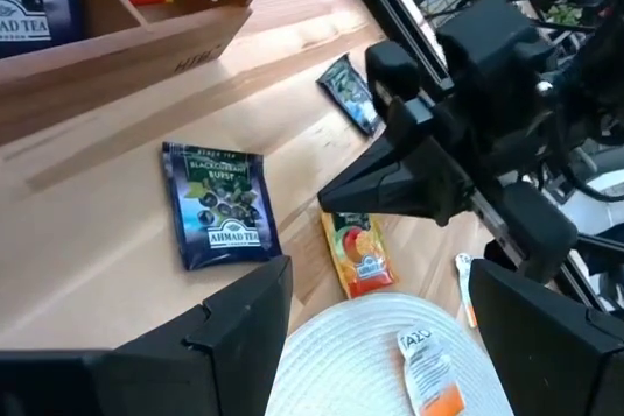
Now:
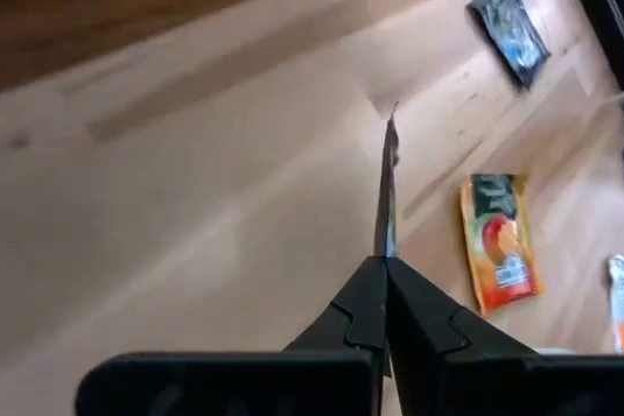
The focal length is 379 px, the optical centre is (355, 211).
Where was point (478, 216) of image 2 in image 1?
[338, 229]
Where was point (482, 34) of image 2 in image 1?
[330, 100]
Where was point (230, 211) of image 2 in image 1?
[139, 234]
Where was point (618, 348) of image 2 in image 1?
[470, 322]
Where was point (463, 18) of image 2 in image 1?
[314, 90]
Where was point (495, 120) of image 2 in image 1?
[346, 160]
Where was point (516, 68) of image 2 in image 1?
[360, 122]
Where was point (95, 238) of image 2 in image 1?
[36, 257]
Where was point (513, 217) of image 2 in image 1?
[367, 228]
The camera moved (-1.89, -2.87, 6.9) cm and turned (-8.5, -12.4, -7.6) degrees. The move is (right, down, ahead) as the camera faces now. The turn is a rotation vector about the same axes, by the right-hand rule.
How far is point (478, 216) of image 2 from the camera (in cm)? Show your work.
Same point in image 1: (338, 229)
Lens distortion: small
Without the rotation = (338, 229) rotated by (8.5, 12.4, 7.6) degrees = (422, 176)
Parallax in x = 422 - 478 = -56 px
Pixels from centre = 422 - 355 = 67 px
Depth = (focal length * move right - pixels from centre * move ahead) / parallax = (379 * (-1.89) - 67 * 6.9) / (-56) = (-716.31 - 462.3) / (-56) = -1178.61 / (-56) = 21.0 cm
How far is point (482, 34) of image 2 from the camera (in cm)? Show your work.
Same point in image 1: (330, 100)
Lens distortion: small
Without the rotation = (330, 100) rotated by (8.5, 12.4, 7.6) degrees = (433, 37)
Parallax in x = 433 - 482 = -49 px
Pixels from centre = 433 - 355 = 78 px
Depth = (focal length * move right - pixels from centre * move ahead) / parallax = (379 * (-1.89) - 78 * 6.9) / (-49) = (-716.31 - 538.2) / (-49) = -1254.51 / (-49) = 25.6 cm
